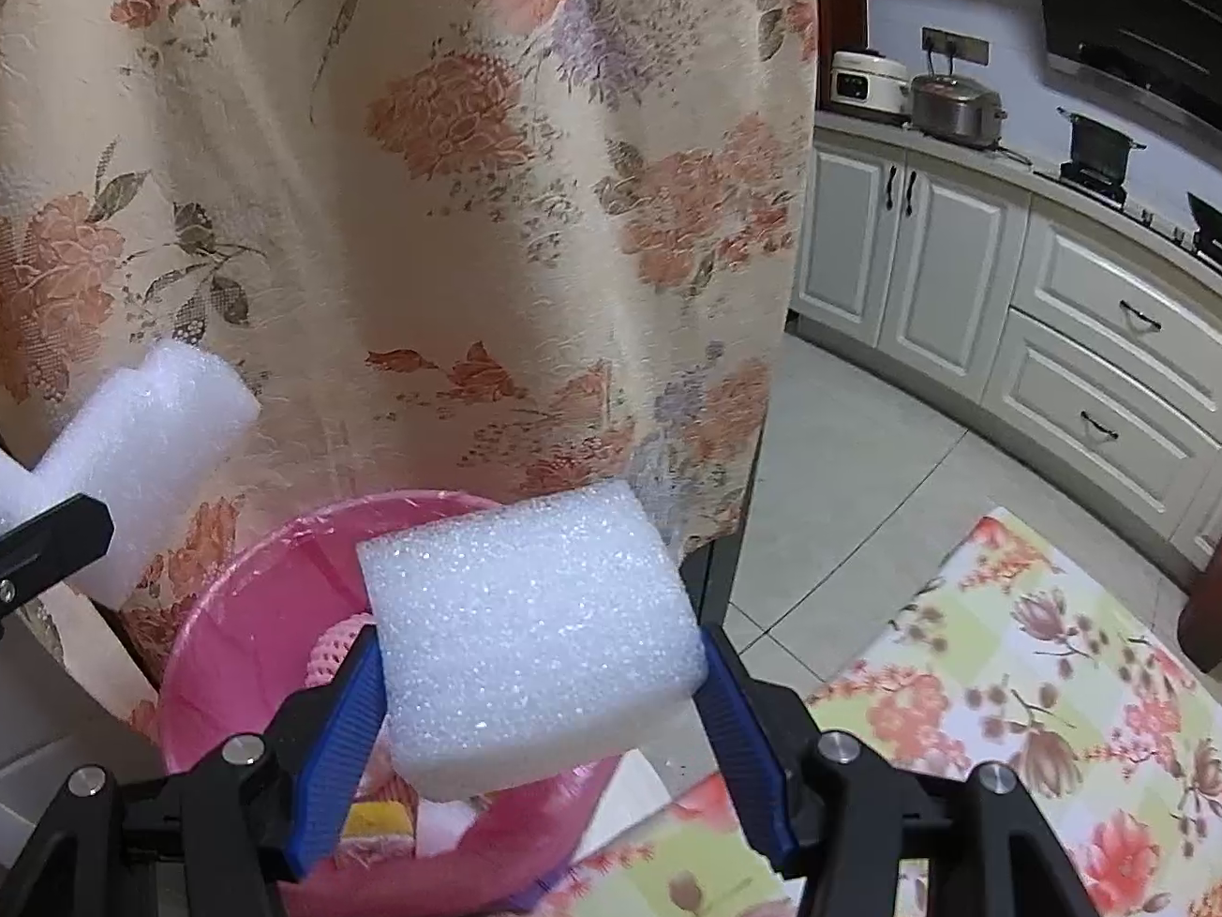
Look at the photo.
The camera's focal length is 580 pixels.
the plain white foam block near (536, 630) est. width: 2.4 inches
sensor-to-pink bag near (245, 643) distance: 12.3 inches
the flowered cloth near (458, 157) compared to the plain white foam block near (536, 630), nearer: the plain white foam block
